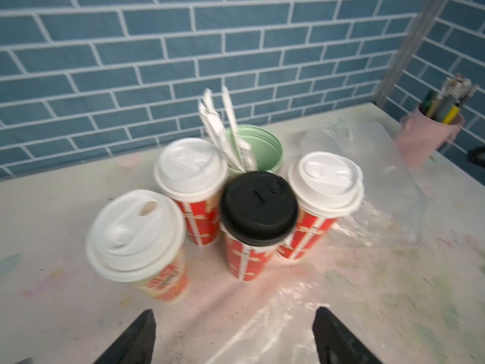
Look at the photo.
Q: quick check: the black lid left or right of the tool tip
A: right
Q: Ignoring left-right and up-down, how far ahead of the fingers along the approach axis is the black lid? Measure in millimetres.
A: 124
